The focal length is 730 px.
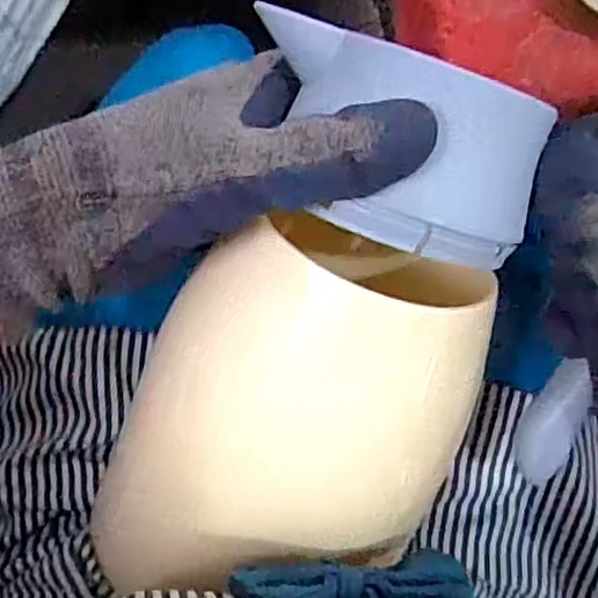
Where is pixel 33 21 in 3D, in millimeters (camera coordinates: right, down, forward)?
(-168, -175, 477)

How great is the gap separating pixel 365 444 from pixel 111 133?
14.3 cm

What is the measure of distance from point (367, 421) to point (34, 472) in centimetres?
18.9

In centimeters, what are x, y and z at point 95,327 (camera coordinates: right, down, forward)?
(-10.0, 1.4, 36.1)

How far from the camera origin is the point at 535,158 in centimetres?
25.0

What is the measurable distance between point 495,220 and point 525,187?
0.017m

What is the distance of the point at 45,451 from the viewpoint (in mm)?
364

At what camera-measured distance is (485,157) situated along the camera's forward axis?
0.237 meters

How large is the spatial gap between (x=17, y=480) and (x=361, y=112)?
0.870 feet

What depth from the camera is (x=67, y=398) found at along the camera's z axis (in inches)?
14.38

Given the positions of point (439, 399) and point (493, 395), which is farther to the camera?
point (493, 395)

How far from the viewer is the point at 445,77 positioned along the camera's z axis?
8.87 inches

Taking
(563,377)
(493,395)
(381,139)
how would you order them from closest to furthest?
1. (381,139)
2. (563,377)
3. (493,395)

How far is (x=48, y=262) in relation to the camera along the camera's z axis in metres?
0.226

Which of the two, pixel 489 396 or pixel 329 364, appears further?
pixel 489 396

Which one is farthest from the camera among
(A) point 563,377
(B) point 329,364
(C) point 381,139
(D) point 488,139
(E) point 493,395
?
(E) point 493,395

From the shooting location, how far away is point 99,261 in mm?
228

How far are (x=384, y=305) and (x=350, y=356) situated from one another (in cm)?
2.3

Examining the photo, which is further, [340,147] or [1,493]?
[1,493]

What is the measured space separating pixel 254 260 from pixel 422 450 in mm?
104

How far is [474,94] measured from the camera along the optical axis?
0.227 m

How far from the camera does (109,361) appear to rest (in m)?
0.360

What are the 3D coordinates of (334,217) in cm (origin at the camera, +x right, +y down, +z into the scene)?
(1.1, -2.6, 23.4)
